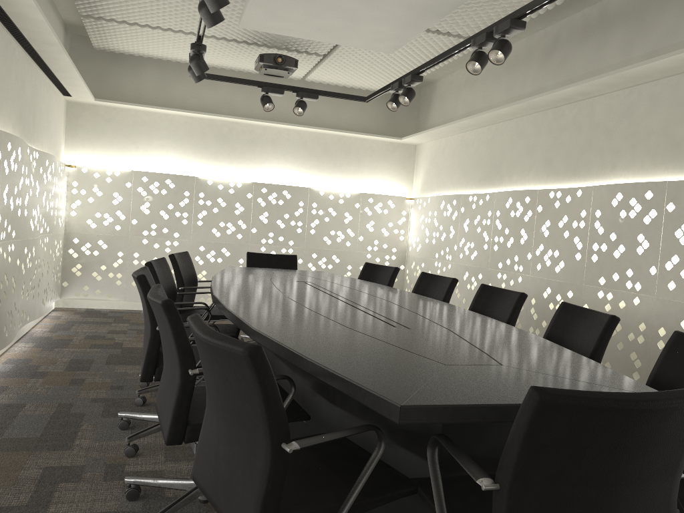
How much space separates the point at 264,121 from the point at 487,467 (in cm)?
502

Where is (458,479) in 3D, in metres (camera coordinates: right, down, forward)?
(0.30, 0.57, 1.52)

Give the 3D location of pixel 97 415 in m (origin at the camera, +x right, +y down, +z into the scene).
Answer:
(-1.20, 0.78, 2.90)

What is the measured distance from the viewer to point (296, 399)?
2394 millimetres

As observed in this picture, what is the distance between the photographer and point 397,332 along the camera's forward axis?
208cm

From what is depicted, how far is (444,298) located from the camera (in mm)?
3598

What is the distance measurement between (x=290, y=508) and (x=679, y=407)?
2.70ft

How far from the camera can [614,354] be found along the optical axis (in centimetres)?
359

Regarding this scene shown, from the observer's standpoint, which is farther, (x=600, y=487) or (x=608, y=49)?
(x=608, y=49)

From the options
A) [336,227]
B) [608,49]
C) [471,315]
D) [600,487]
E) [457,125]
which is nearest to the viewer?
[600,487]

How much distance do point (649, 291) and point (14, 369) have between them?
3.78 metres

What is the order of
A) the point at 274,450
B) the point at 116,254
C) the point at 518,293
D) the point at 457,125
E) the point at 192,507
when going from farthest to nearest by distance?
1. the point at 116,254
2. the point at 457,125
3. the point at 518,293
4. the point at 192,507
5. the point at 274,450

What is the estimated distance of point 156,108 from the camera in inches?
227

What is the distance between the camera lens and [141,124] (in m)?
5.97

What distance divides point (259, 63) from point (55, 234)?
2335 mm

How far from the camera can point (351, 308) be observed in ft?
8.58

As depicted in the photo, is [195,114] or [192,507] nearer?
[192,507]

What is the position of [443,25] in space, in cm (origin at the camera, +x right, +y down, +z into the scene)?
(72, -164, 419)

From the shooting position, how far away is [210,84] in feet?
20.1

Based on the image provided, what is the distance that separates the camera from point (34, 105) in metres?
4.41

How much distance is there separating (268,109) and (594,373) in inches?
142

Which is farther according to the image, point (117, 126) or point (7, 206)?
point (117, 126)

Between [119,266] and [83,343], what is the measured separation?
5.17 ft
